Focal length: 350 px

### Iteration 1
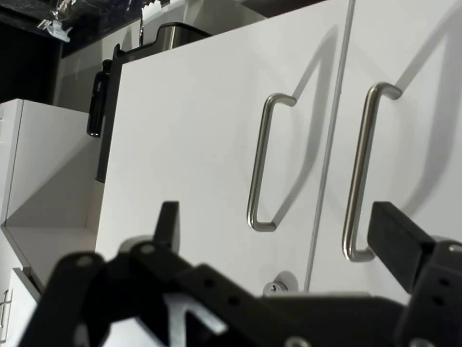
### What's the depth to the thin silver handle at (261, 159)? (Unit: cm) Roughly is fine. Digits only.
28


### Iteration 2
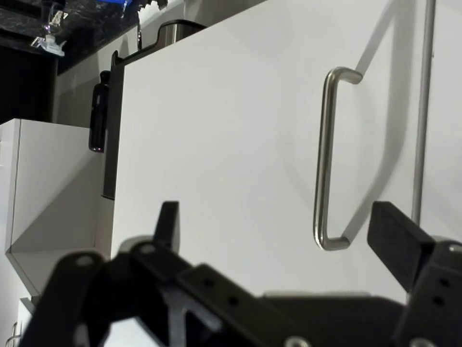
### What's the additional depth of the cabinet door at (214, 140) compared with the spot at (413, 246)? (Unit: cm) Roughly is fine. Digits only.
21

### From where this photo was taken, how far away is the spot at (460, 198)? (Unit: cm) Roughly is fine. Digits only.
19

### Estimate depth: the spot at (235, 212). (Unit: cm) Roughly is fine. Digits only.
31

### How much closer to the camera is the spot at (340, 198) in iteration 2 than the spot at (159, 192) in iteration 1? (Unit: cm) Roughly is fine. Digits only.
20

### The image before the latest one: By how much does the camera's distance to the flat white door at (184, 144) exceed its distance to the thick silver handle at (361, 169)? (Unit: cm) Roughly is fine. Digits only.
19

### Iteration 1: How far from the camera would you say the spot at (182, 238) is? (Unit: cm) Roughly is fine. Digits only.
39

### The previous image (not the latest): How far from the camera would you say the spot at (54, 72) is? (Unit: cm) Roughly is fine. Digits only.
202

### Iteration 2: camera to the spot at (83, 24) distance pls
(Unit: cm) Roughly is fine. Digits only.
147

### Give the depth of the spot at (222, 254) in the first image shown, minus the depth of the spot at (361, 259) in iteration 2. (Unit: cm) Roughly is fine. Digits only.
12

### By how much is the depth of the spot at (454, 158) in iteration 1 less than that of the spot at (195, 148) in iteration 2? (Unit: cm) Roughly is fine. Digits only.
14

